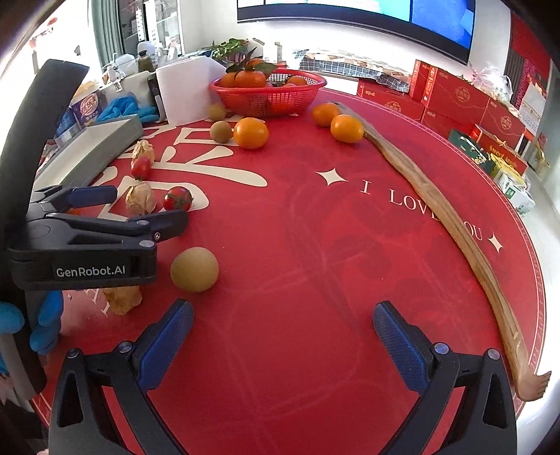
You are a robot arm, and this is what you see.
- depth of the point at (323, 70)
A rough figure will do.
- 111 cm or so.
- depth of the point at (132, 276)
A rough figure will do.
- 8 cm or so.
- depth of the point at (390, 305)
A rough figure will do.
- 10 cm or so.
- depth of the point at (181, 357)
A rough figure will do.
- 10 cm or so.
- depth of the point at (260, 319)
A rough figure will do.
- 11 cm or so.
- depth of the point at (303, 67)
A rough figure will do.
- 112 cm or so.
